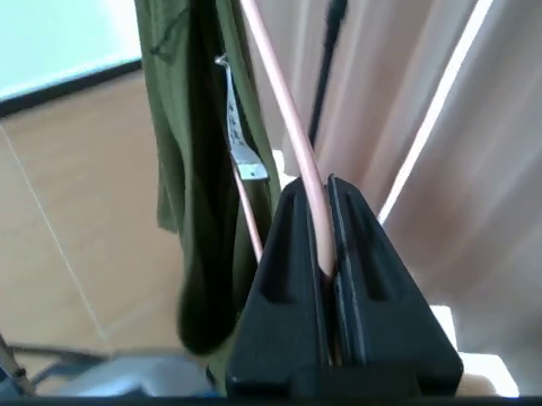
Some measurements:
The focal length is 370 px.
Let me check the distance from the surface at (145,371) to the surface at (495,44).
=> Straight line: 85.5 cm.
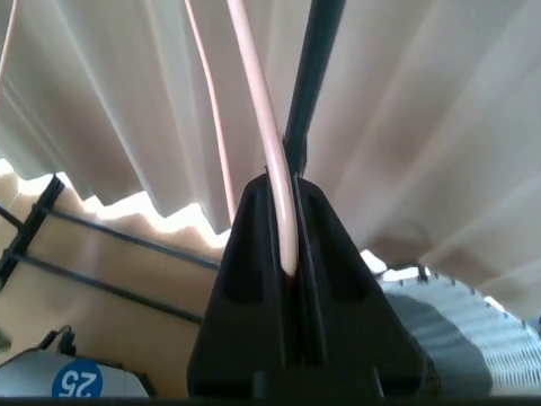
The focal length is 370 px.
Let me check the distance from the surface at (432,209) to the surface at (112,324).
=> Straight line: 86.2 cm.
